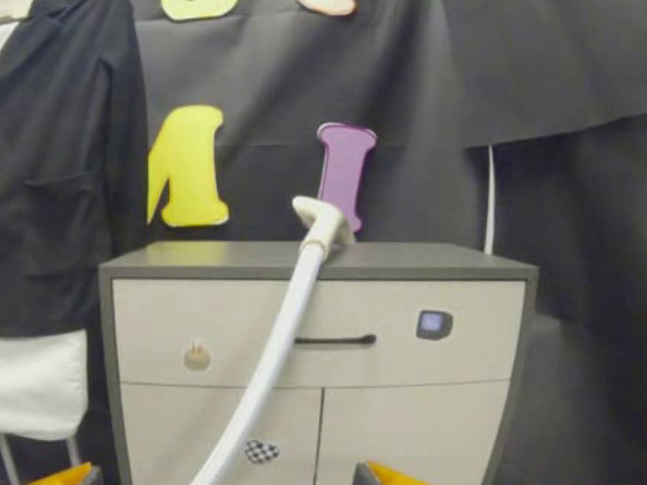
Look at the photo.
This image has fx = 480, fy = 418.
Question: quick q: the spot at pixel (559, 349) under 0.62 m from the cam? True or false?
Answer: false

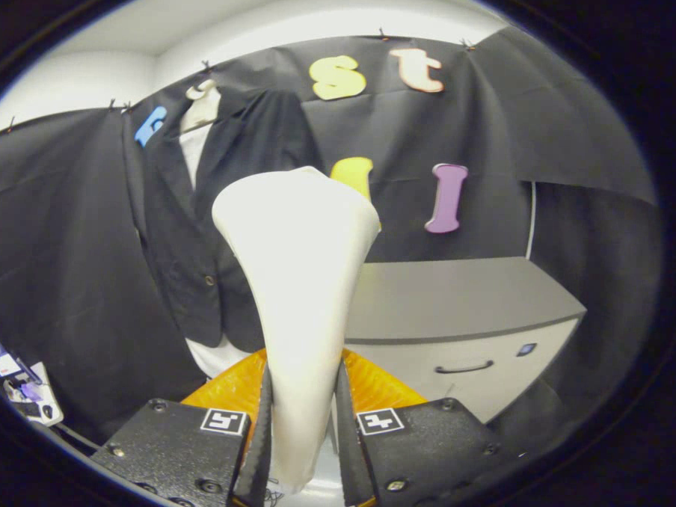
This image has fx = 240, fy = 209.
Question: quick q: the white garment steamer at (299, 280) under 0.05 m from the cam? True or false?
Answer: false

